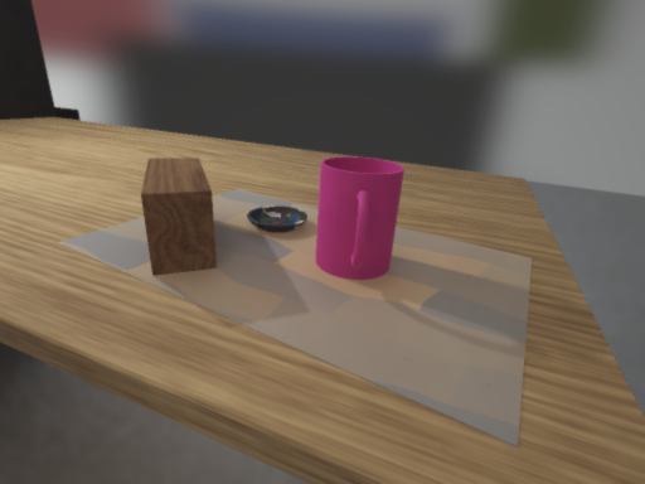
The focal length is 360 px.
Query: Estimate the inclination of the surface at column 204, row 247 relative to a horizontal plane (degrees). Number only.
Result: 90
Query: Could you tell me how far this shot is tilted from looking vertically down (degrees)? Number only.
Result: 67
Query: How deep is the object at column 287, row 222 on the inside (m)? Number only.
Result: 0.012
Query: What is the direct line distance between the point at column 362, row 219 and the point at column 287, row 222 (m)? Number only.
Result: 0.212
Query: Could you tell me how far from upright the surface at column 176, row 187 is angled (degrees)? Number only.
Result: 89
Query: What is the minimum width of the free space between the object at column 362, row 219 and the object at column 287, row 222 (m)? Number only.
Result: 0.057
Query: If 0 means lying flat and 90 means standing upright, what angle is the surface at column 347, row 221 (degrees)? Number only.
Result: 90
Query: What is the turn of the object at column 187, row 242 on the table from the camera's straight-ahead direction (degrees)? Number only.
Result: 23
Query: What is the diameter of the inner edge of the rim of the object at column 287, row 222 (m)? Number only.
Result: 0.074
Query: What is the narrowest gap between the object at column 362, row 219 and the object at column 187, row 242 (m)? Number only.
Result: 0.107
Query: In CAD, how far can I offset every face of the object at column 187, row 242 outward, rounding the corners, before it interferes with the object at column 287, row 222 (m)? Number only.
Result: 0.053
